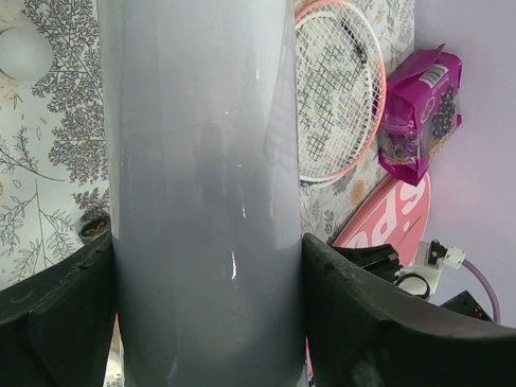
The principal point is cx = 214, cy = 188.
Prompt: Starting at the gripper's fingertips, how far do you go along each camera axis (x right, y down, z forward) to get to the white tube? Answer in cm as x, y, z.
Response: (-0.3, -6.6, -4.6)

